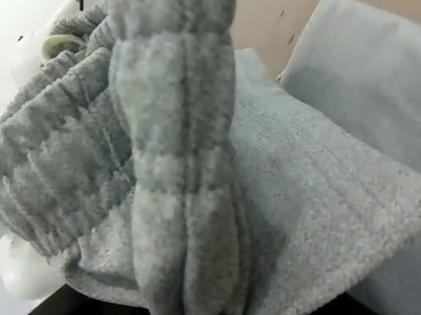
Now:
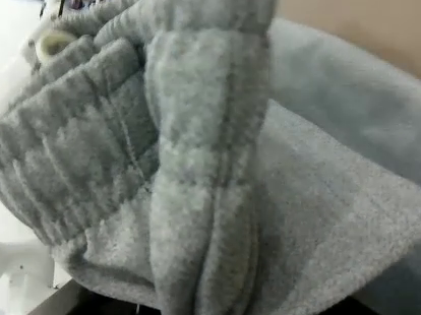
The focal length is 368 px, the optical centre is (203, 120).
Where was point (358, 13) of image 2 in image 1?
out of view
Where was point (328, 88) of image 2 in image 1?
[404, 69]
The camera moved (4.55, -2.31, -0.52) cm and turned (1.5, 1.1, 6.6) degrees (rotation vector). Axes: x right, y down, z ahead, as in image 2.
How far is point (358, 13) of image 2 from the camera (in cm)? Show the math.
In image 1: out of view, so can't triangulate
Estimated depth ≈ 21.7 cm
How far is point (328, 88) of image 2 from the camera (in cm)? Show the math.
In image 1: (404, 69)
Lens distortion: too large to triangulate
Estimated depth ≈ 23.2 cm
